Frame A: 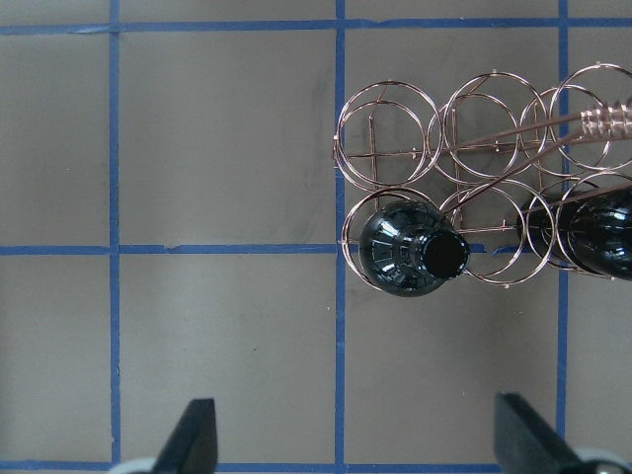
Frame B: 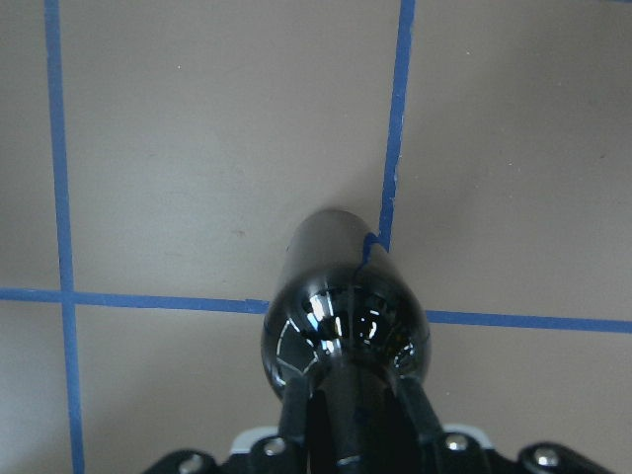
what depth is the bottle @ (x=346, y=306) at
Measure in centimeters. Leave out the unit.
18.7
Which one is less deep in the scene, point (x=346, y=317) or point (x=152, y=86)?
point (x=346, y=317)
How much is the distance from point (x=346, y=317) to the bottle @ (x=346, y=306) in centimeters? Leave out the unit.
0.5
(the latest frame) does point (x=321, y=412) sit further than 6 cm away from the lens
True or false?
true
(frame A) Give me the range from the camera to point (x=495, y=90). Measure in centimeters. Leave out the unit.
48.5
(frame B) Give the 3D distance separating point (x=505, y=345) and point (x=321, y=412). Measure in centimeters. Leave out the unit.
26.5
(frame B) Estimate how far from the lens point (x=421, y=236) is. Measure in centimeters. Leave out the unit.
34.2
